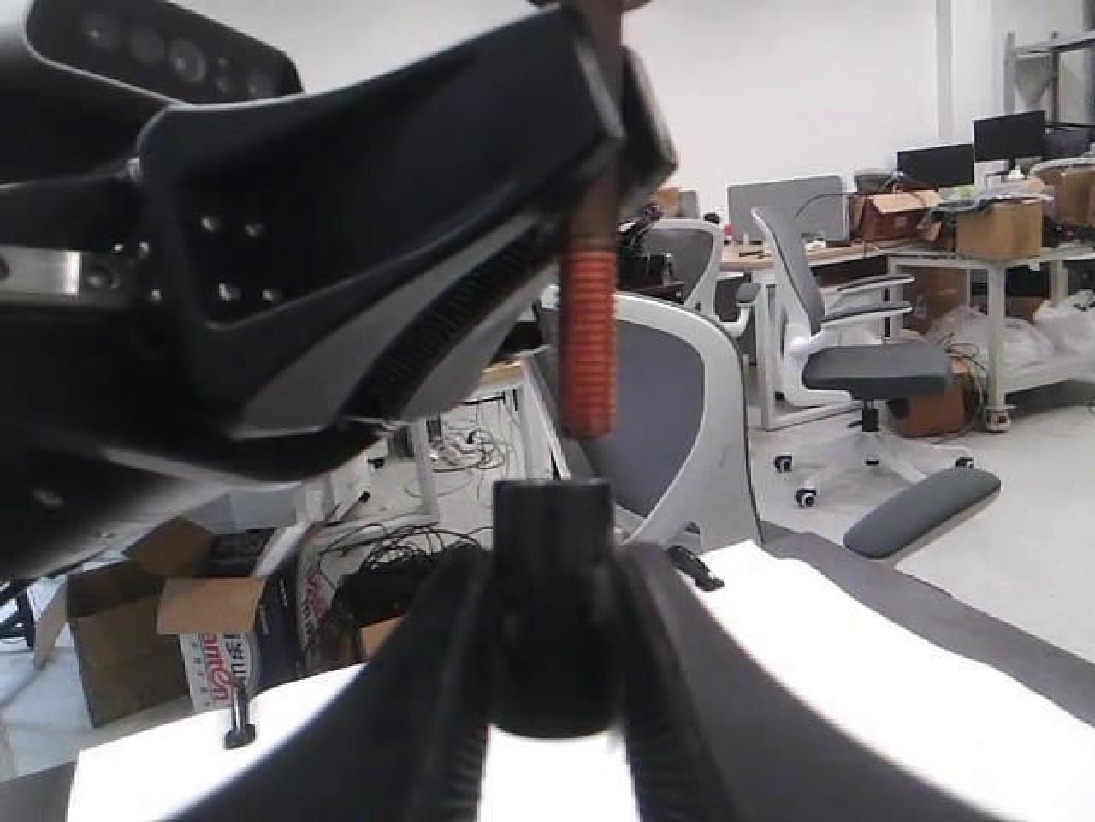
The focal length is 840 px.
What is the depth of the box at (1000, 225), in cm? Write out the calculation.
Actual size: about 20.8 cm
Edge pixels: (1000, 202), (1000, 261)
Size in pixels = 261 - 202 = 59 px
Depth = focal length * actual size / size in pixels = 840 * 20.8 / 59 = 296.1 cm
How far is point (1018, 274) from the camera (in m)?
3.586
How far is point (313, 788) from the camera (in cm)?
6.5
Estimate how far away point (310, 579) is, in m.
2.003
